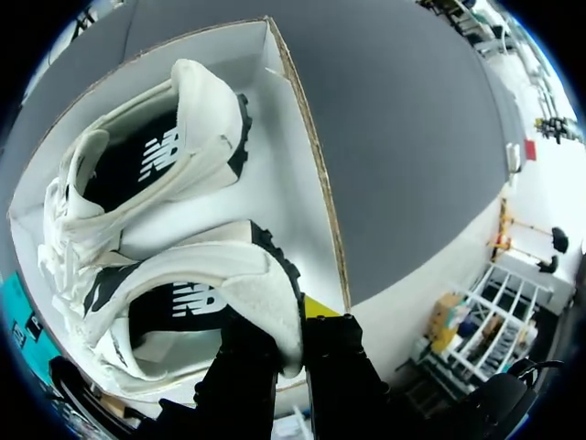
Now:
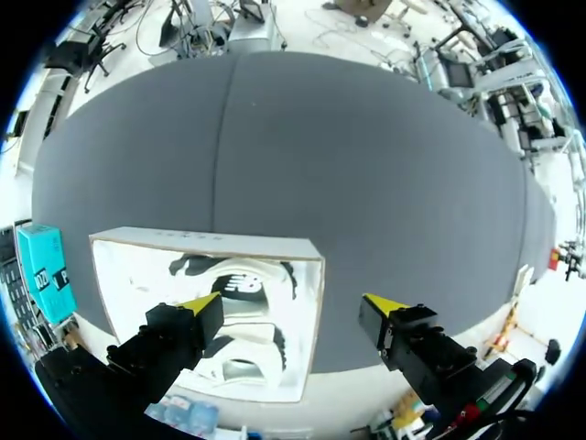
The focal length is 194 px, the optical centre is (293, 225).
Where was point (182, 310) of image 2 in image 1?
on the gripper
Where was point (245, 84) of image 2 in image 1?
out of view
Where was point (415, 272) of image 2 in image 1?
[412, 116]
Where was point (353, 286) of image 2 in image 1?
[344, 134]
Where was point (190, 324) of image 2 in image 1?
on the gripper
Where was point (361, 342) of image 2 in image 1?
[390, 231]
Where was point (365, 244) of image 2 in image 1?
[334, 76]
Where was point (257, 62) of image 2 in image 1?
out of view
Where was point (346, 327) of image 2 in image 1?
[362, 208]
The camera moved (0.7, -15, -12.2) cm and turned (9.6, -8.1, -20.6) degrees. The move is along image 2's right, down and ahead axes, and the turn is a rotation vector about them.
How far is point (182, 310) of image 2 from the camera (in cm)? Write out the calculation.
Match in image 1: it moves with the camera, so can't triangulate
Depth ≈ 7.1 cm
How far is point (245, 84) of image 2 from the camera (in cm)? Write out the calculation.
Match in image 1: out of view, so can't triangulate
Depth ≈ 26.8 cm
